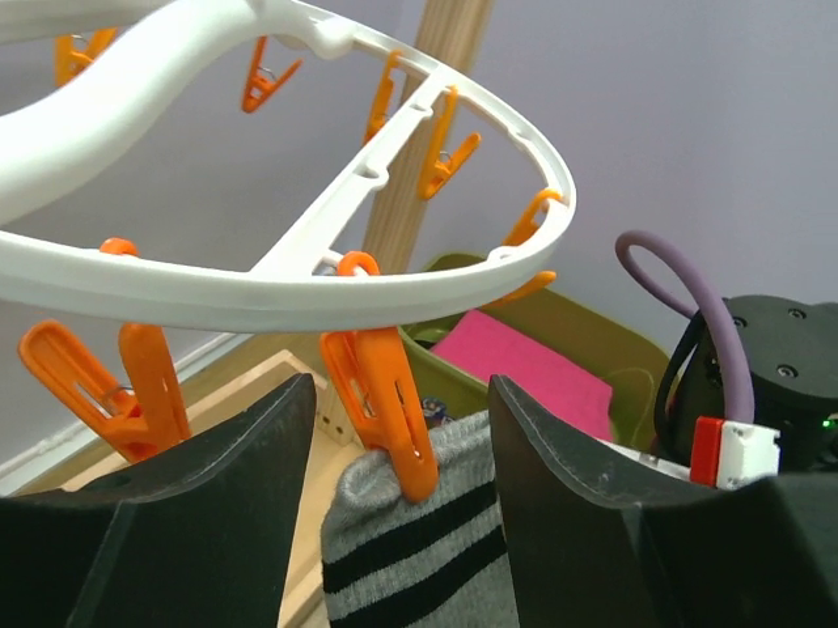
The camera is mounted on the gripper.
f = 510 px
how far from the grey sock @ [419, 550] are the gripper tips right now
~6.0 centimetres
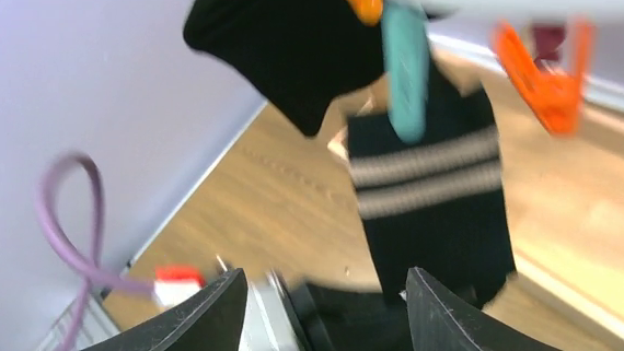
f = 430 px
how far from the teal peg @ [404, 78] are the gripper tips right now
~10.0 centimetres
